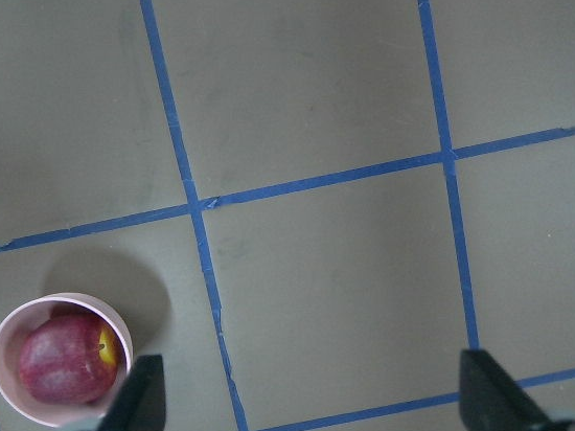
How far is the apple at (69, 355) from the end of the gripper fingers in m? Roughly is fine. Answer in JSON.
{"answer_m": 0.32}
